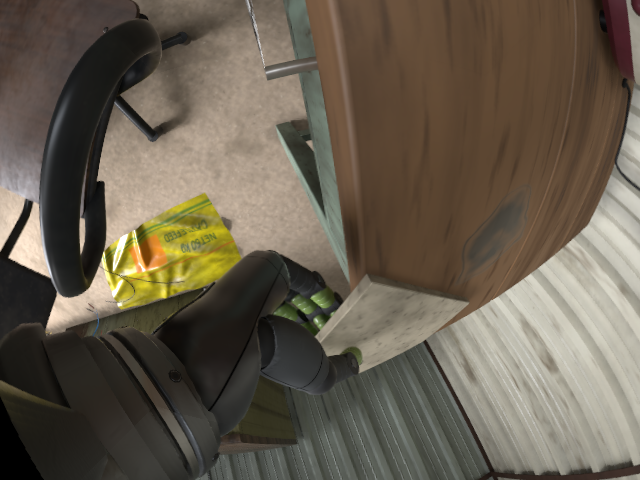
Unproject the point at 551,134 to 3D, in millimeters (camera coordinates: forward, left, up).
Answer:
(107, -165, 75)

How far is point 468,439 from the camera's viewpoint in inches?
36.93

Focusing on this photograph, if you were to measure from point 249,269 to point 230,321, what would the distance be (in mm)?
38

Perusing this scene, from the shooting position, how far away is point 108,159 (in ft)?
2.017

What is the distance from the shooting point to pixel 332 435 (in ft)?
3.802

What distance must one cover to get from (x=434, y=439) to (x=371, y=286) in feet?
5.261

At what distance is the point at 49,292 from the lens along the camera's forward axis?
24.1 cm

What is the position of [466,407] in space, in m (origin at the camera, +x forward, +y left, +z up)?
(1.040, -0.878, -1.004)

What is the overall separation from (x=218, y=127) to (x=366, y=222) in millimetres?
783

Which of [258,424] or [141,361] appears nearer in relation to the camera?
[141,361]

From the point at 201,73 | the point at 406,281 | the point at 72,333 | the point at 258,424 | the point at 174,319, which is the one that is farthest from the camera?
the point at 258,424

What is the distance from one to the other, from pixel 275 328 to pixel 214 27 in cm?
83.3

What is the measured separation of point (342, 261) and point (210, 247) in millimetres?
843

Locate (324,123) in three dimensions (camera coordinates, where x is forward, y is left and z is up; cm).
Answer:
(17.7, -0.4, 9.1)

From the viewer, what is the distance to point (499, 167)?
4.43 inches

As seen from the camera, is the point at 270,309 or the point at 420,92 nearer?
the point at 420,92

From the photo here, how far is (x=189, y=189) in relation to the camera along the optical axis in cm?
80.7

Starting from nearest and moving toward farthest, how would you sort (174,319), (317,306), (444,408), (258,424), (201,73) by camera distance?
1. (174,319)
2. (317,306)
3. (201,73)
4. (258,424)
5. (444,408)

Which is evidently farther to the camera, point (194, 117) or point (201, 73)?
point (194, 117)

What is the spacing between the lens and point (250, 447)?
2.558 ft

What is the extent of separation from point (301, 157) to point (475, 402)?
57.63 inches

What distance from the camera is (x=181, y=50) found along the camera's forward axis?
1.640 feet

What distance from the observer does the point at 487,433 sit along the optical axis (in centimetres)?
81.6
